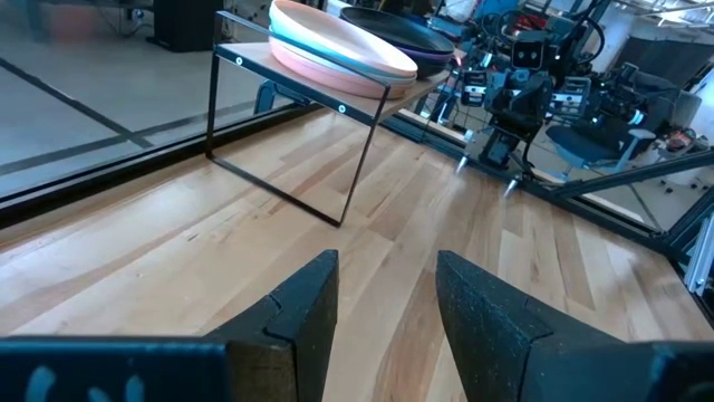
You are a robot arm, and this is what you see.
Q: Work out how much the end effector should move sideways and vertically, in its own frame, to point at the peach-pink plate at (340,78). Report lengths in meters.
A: 0.029 meters to the left / 0.050 meters up
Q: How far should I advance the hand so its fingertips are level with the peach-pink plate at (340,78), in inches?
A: 11.0 inches
